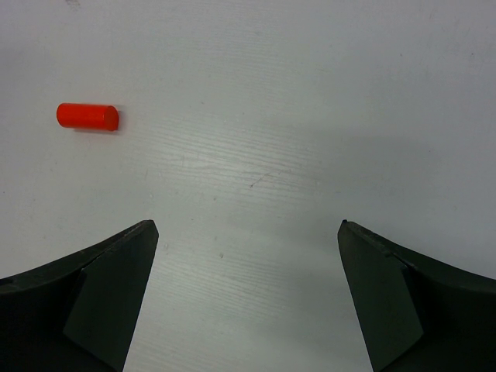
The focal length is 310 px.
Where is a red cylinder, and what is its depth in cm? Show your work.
Pixel: (73, 115)
Edges: (56, 115), (117, 118)
Apparent size = sqrt((117 - 56)^2 + (118 - 115)^2) = 61 px
True size: about 5.4 cm
Depth = focal length * true size / apparent size = 310 * 5.4 / 61 = 27.4 cm
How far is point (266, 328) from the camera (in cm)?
26.2
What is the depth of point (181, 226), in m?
0.279
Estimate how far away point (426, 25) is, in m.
0.256
